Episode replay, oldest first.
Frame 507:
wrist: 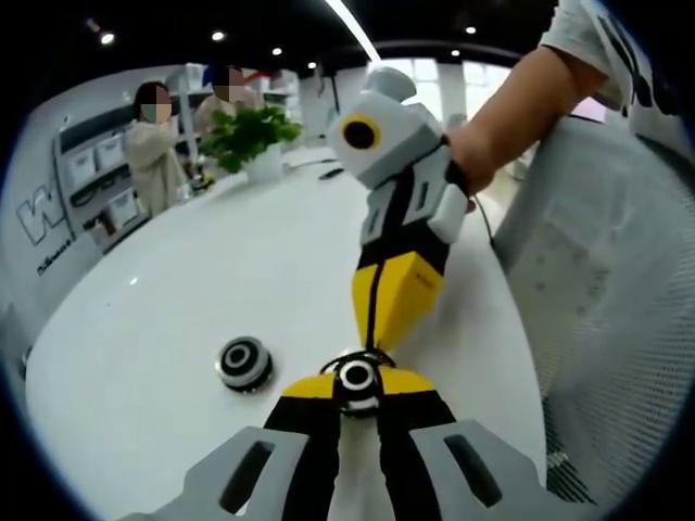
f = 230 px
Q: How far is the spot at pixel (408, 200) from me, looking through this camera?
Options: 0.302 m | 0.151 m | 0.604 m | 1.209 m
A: 0.151 m
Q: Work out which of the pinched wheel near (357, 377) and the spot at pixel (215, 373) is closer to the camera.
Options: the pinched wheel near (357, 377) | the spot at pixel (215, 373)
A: the pinched wheel near (357, 377)
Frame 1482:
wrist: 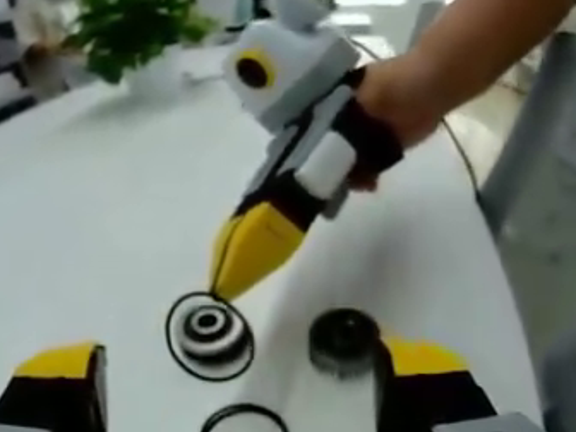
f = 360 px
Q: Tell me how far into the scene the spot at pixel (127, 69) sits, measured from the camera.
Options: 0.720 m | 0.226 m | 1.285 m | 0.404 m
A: 0.720 m
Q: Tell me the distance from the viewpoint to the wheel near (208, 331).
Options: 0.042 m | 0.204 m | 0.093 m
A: 0.204 m
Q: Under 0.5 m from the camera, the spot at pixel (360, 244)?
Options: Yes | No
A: Yes
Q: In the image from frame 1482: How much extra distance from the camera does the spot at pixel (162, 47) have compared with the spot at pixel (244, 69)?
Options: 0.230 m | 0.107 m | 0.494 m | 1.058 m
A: 0.494 m
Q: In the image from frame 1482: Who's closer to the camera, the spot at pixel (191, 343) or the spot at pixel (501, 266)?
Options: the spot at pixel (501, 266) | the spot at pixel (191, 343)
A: the spot at pixel (191, 343)
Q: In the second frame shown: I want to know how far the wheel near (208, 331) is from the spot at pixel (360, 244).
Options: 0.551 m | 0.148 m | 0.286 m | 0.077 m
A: 0.148 m
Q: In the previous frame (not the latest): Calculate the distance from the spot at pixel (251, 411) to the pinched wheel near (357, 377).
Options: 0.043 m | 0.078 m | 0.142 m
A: 0.078 m
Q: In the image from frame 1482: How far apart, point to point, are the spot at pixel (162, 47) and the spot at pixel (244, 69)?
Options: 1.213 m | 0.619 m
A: 0.619 m
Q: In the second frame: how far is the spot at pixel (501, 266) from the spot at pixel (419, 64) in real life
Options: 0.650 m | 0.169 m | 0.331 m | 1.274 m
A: 0.169 m
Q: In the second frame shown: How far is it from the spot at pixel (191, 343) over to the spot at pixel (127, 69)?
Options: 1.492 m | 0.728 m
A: 0.728 m
